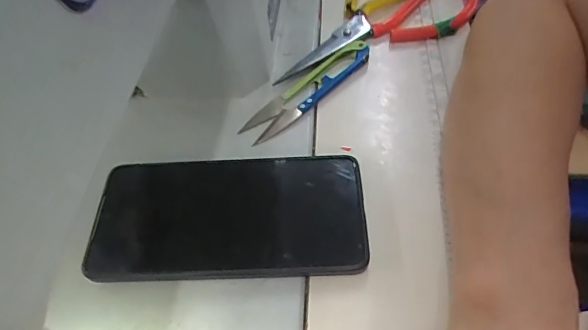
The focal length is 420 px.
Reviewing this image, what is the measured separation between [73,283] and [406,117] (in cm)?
23.8

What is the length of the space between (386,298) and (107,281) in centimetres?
15.9

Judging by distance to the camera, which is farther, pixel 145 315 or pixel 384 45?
pixel 384 45

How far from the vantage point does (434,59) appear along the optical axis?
1.109 ft

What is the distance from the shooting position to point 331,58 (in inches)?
13.31

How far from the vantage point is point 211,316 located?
230mm

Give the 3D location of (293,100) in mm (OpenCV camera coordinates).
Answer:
(0, -48, 311)

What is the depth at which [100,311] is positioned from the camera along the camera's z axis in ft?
0.773

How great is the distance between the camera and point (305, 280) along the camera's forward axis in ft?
0.777

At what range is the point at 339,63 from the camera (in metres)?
0.345

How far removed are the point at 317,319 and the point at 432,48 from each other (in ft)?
0.788

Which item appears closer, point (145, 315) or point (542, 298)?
point (542, 298)

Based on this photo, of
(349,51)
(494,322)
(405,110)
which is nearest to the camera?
(494,322)

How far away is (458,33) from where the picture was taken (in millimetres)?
350

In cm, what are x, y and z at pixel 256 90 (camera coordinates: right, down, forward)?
(-2.8, -5.6, 31.4)

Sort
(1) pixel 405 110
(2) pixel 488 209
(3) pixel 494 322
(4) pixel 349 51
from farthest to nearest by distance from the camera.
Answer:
(4) pixel 349 51 → (1) pixel 405 110 → (2) pixel 488 209 → (3) pixel 494 322

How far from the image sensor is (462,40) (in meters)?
0.350

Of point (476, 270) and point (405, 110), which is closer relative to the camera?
point (476, 270)

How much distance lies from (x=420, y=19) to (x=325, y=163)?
0.622 ft

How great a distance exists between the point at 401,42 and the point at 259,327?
0.807ft

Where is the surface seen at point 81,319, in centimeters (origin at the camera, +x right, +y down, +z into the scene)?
(-11.8, 8.6, 23.4)

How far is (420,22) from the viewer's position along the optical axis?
0.386 m
